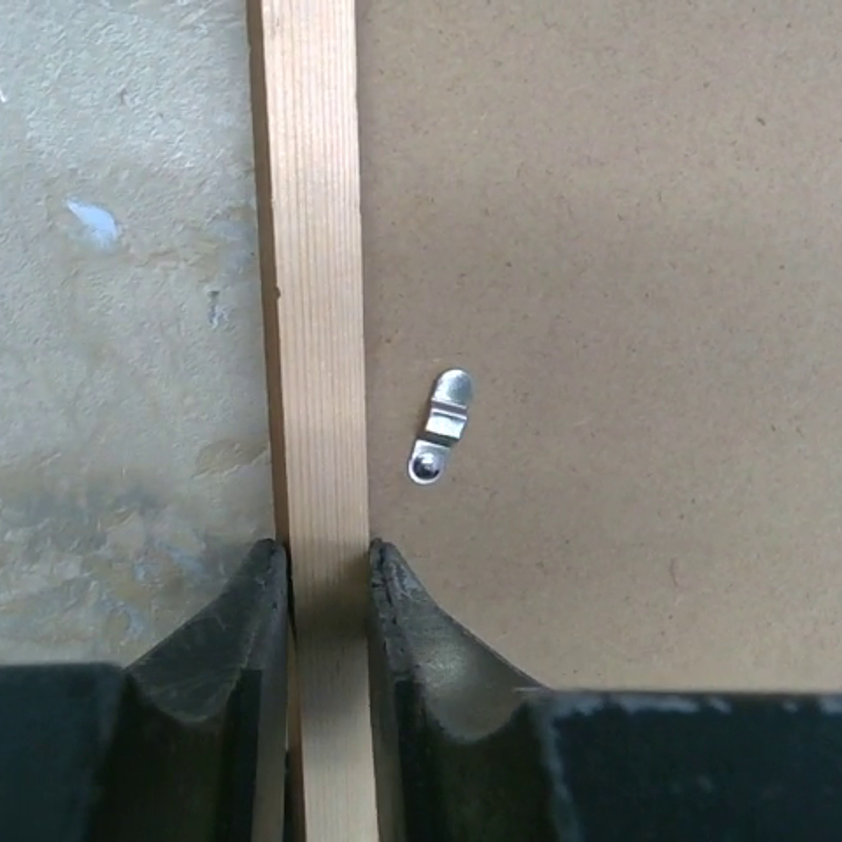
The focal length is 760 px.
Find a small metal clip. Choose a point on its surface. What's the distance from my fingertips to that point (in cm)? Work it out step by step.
Where the fingertips would meet: pixel (332, 566), depth ≈ 14.8 cm
Small metal clip: pixel (444, 428), depth ≈ 14.9 cm
Ahead = object depth - fingertip depth = 14.9 - 14.8 = 0.1 cm
Right of the fingertips ≈ 2.2 cm
Down from the fingertips ≈ -2.7 cm
Total distance = √(ahead² + right² + down²) = √(0.1² + 2.2² + (-2.7)²) = 3.5 cm
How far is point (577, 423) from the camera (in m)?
0.16
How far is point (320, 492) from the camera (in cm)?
13.8
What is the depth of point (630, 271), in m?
0.15
